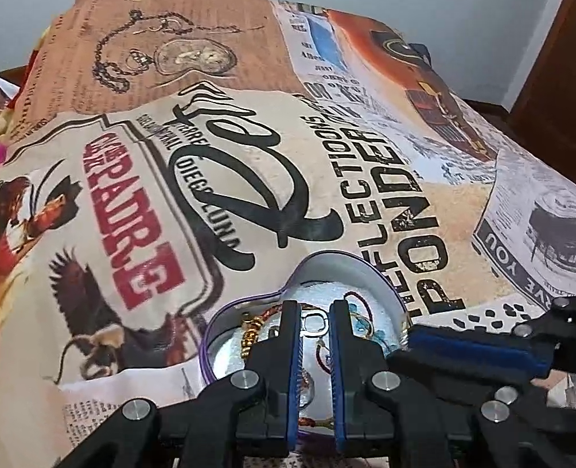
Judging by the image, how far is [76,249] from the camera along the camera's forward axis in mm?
190

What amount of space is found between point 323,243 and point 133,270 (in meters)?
0.117

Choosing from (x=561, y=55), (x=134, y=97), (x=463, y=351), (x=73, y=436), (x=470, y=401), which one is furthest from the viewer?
(x=561, y=55)

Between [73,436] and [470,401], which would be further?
[73,436]

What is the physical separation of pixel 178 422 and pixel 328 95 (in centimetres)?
47.1

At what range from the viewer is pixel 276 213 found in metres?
0.224

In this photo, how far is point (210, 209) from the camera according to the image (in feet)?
0.694

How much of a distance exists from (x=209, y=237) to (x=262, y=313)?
0.065m

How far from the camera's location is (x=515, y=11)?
1368mm

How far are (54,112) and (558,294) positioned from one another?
57.3 centimetres

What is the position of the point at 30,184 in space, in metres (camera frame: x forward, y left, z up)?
(0.234, 0.217, 0.038)

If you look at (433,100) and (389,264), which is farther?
(433,100)

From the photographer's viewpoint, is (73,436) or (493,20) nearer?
(73,436)

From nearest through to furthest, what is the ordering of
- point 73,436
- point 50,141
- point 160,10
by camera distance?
point 73,436, point 50,141, point 160,10

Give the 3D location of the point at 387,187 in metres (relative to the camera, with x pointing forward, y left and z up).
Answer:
(0.256, -0.074, 0.035)

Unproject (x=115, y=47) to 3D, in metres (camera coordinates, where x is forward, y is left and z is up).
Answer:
(0.425, 0.264, 0.272)

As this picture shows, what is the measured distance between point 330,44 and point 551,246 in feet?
1.680

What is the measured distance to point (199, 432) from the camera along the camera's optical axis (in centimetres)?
6.3

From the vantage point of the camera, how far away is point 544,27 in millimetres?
1411

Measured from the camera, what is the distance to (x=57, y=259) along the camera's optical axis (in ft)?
0.614

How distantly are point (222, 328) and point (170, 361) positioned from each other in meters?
0.041

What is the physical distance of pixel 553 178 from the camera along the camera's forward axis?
1.178 ft

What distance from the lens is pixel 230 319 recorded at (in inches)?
5.88
